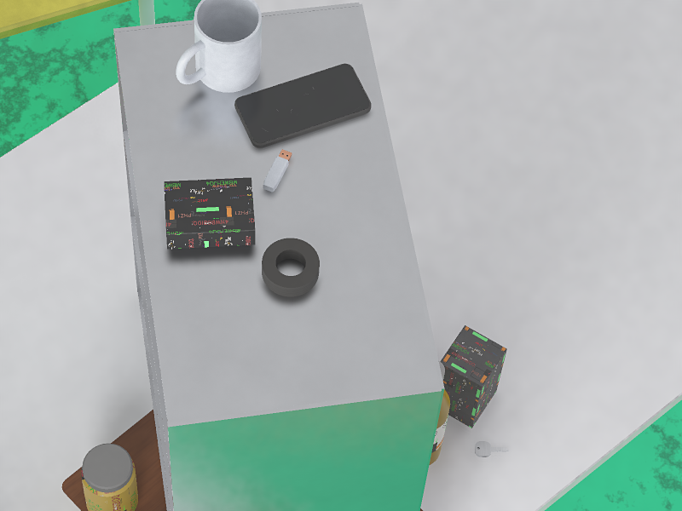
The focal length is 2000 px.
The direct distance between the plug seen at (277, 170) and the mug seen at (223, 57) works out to 0.14 m.
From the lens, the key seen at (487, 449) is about 2.70 m away.
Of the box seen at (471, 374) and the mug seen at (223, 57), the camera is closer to the mug.
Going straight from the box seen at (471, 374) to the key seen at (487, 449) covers 0.14 m.
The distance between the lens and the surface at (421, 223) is 2.88 m.
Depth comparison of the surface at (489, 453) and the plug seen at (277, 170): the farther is the surface at (489, 453).
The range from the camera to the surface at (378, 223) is 2.16 m.
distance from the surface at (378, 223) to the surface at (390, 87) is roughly 0.87 m
